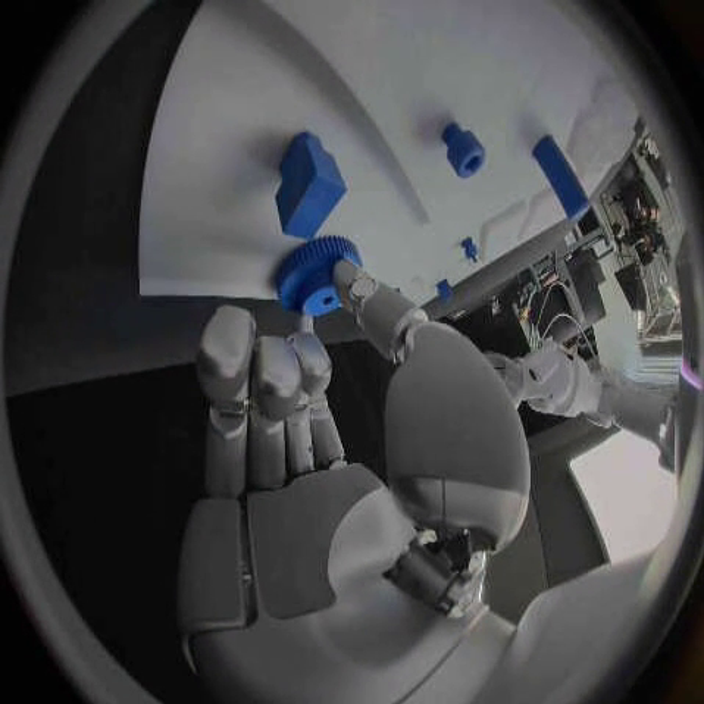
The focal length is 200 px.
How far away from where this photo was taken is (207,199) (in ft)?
0.186

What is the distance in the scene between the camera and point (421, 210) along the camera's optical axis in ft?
0.377

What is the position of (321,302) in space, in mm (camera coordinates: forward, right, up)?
(127, -20, 26)

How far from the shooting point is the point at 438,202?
0.108 m

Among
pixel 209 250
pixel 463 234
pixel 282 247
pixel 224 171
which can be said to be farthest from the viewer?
pixel 463 234

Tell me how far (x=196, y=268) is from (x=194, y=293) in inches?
0.77

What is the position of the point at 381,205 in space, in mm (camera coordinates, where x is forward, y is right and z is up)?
(100, 17, 67)

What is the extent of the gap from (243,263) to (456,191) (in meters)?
0.135

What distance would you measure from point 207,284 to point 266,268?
0.037 metres

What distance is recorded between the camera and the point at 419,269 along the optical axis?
208mm

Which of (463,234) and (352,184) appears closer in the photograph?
(352,184)

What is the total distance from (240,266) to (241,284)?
1.6 centimetres

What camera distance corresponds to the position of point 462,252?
8.05 inches

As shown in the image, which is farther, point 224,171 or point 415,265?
point 415,265

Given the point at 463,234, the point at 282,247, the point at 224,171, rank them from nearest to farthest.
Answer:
the point at 224,171
the point at 282,247
the point at 463,234

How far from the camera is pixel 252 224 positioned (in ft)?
0.258

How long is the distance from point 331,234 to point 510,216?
0.587 ft

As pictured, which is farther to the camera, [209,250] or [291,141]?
[209,250]

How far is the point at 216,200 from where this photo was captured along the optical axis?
0.196 feet

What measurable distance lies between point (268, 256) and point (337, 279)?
0.138 ft

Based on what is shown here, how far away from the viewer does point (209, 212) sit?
6.2 cm

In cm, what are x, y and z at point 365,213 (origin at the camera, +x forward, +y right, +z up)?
(10.3, 0.8, 6.4)

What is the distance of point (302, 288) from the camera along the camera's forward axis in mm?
117
